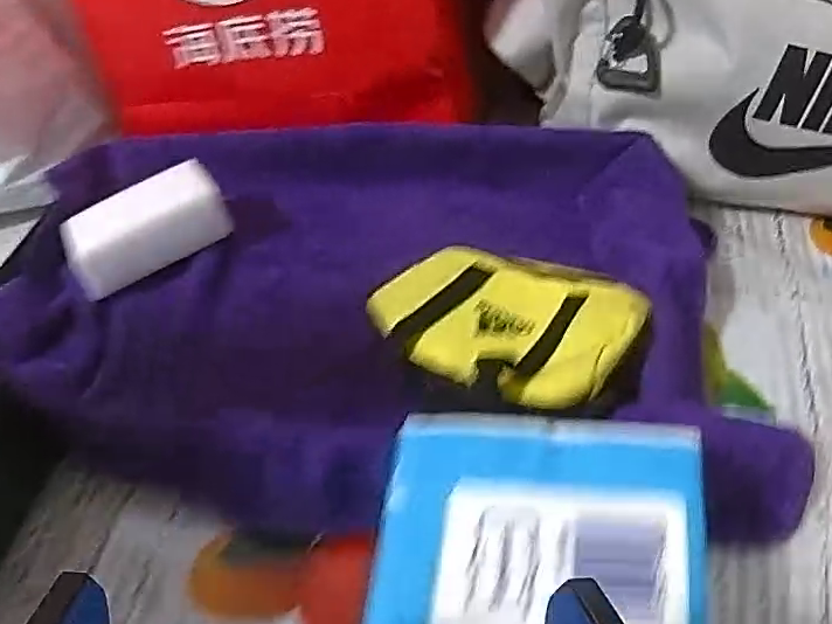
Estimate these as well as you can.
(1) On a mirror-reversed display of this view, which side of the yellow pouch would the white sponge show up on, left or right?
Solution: right
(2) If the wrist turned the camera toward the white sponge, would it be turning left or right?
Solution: left
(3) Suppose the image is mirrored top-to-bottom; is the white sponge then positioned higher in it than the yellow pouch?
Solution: no
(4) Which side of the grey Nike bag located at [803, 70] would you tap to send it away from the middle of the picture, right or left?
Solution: left
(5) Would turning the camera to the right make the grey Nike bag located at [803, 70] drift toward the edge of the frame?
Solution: no
